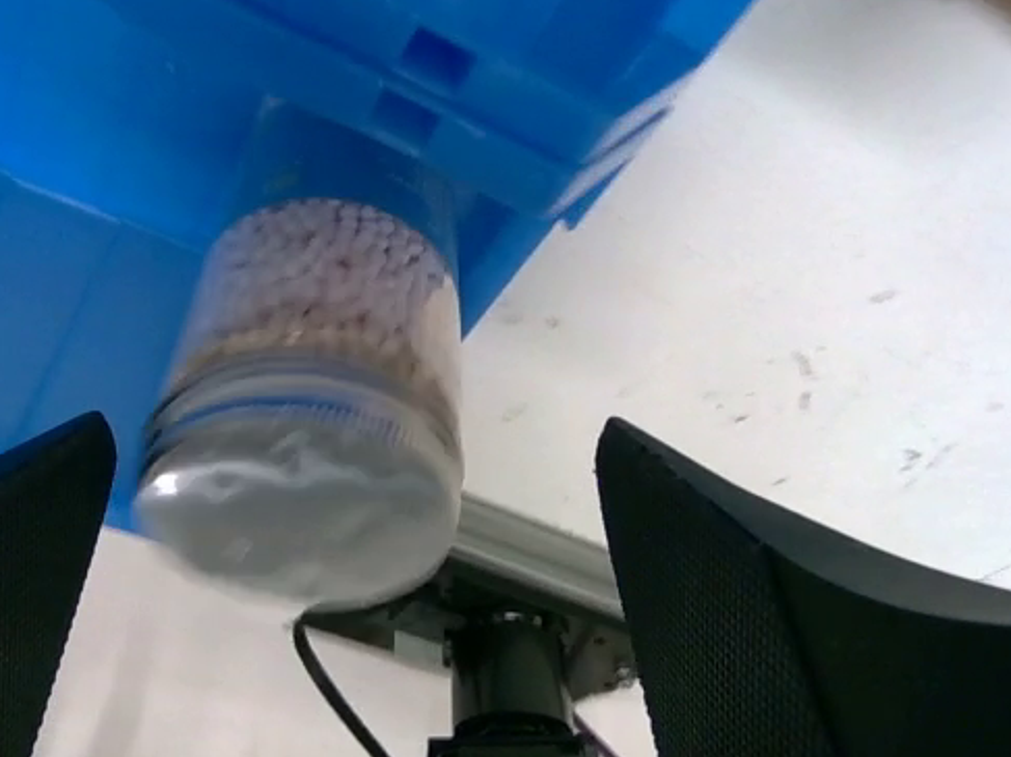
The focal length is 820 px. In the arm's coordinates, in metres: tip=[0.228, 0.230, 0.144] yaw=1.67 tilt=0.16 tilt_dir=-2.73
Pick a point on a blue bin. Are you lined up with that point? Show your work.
Blue bin: pixel (9, 48)
Spot straight below the gripper: (352, 432)
Error right in the image ≈ -0.115 m
Error up in the image ≈ 0.014 m
Image right, in the arm's axes = (cos(yaw), sin(yaw)) = (cos(1.67), sin(1.67)) = (-0.099, 0.995)
Image up, in the arm's axes = (-sin(yaw), cos(yaw)) = (-0.995, -0.099)
Move = error right · image right + error up · image up = -0.115 · (-0.099, 0.995) + 0.014 · (-0.995, -0.099) = (-0.003, -0.116) m
Goal = tip + move = (0.228, 0.230) + (-0.003, -0.116) = (0.225, 0.114) m
Length of the move = √((-0.003)² + (-0.116)²) = 0.116 m
Lined up (within 0.02 m)? 0.116 ≥ 0.02, so no
